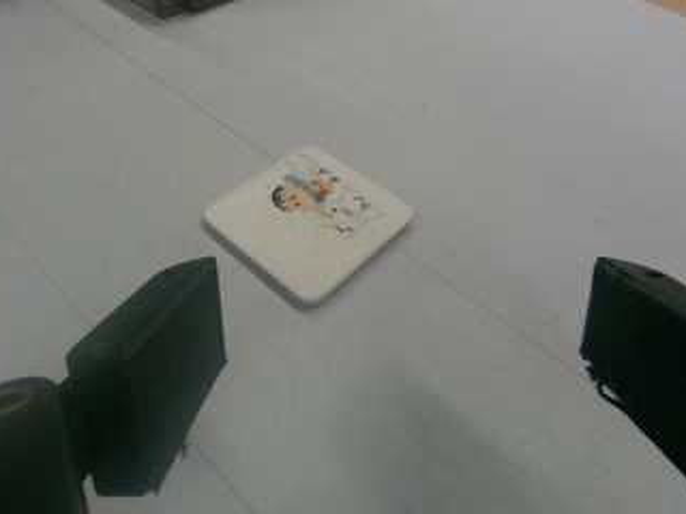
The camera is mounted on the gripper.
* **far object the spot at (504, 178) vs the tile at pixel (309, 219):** the spot at (504, 178)
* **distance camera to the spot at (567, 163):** 20.7 cm
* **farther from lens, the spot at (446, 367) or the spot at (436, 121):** the spot at (436, 121)
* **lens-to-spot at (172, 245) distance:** 16.8 cm
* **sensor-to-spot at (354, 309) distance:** 15.5 cm
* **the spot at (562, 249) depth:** 17.6 cm
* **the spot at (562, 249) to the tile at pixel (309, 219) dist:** 9.7 cm
